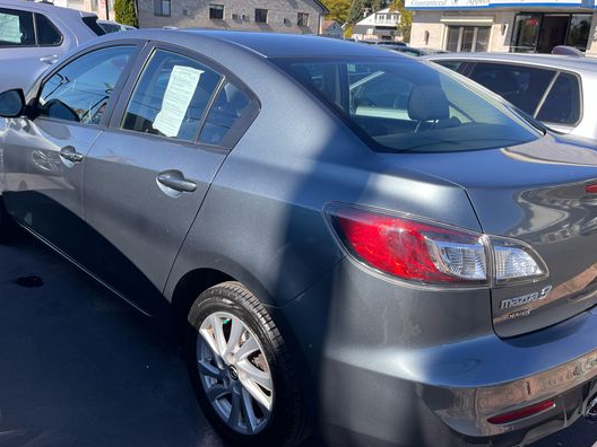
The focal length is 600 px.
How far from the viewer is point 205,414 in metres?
2.63

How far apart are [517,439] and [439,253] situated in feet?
2.25

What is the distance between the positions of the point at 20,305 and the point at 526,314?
3006mm

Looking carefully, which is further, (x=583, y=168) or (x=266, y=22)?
(x=266, y=22)

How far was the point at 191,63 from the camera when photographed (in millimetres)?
2750

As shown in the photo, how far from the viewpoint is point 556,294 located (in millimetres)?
2030

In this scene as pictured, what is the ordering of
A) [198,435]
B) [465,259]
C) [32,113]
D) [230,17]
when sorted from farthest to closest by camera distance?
[230,17] → [32,113] → [198,435] → [465,259]

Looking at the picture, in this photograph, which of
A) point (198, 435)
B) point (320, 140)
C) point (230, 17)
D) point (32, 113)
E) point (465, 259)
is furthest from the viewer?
point (230, 17)

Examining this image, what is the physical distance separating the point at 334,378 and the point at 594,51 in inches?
810

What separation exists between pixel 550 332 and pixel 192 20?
4927cm

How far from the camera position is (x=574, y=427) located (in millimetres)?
2794

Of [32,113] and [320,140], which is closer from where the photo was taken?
[320,140]

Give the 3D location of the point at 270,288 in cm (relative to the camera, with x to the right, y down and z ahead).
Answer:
(-10, 23, 209)

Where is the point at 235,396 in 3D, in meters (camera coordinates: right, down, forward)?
(-0.26, 0.71, 2.46)

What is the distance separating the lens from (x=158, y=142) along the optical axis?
2712 mm

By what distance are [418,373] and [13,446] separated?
1.76 metres

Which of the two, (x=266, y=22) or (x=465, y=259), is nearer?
(x=465, y=259)

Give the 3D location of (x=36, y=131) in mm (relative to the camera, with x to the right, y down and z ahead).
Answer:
(-1576, -555, 3629)

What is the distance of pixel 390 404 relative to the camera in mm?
1850

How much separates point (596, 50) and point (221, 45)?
1987cm

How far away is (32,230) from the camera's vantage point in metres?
3.92

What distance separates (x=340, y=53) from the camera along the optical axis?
2.84 metres

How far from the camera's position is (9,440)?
2538 millimetres
